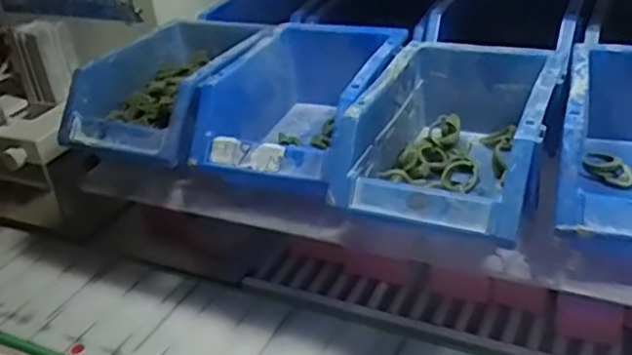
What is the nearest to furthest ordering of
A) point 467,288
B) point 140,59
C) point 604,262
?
point 604,262
point 467,288
point 140,59

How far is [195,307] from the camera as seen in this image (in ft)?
1.788

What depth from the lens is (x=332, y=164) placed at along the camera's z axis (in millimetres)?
434

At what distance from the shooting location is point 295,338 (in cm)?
50.5

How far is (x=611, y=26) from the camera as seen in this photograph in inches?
24.65

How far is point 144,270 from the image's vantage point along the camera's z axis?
1.940 ft

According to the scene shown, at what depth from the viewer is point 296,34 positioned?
58.8 cm

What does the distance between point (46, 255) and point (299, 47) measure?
319mm

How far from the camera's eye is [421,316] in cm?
52.4

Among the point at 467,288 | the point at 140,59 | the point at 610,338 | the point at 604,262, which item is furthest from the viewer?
the point at 140,59

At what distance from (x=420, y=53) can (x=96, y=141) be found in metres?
0.271

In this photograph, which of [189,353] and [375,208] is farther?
[189,353]

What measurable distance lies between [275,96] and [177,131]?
4.37 inches

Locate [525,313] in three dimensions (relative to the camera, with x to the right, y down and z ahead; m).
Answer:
(0.165, 0.107, 0.512)

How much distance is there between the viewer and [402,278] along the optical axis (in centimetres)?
56.5

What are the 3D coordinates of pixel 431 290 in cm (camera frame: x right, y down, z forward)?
(9.7, 9.5, 54.8)

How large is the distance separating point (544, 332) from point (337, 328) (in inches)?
6.22

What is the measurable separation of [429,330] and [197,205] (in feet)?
0.678

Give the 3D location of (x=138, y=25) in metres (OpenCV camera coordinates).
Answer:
(-0.181, -0.154, 0.662)

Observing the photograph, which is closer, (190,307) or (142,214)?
(190,307)

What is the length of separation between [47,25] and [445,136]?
1.337ft

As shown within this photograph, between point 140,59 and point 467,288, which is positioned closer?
point 467,288

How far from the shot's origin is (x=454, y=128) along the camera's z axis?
0.509m
